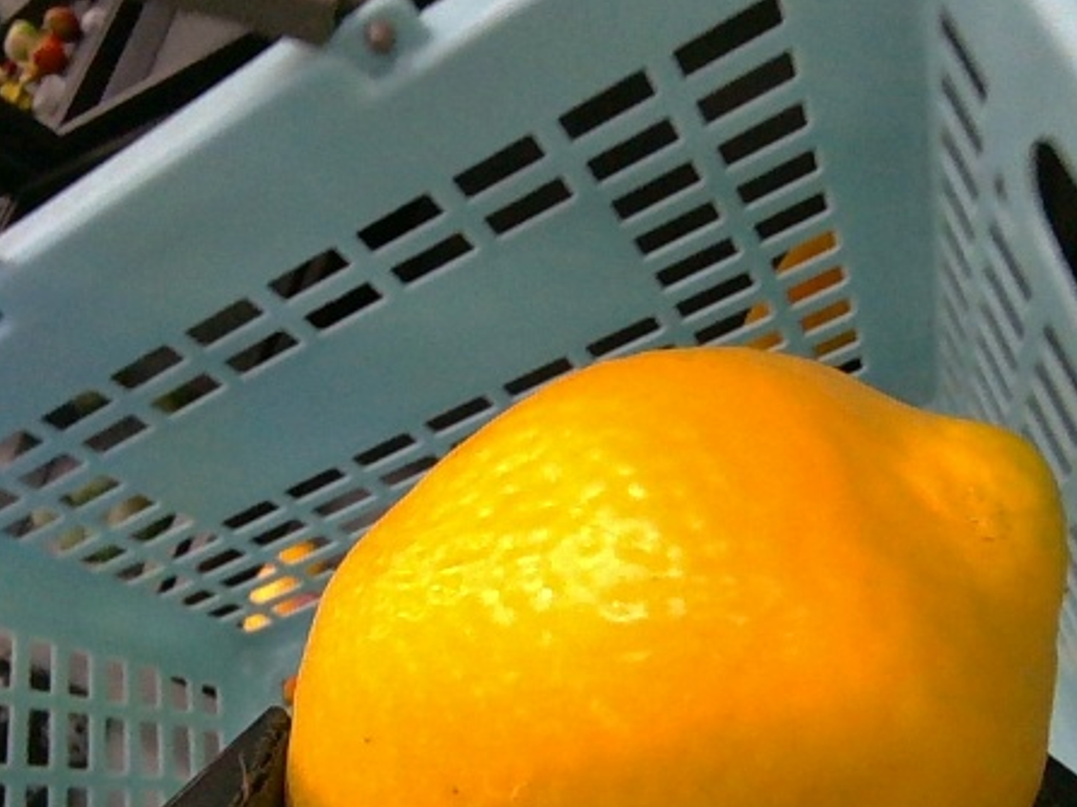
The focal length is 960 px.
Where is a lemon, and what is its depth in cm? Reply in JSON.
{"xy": [673, 690], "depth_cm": 6.8}
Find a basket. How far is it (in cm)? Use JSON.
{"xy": [504, 280], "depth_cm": 26.3}
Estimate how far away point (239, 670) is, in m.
0.397
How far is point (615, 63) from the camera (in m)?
0.211
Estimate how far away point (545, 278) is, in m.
0.264
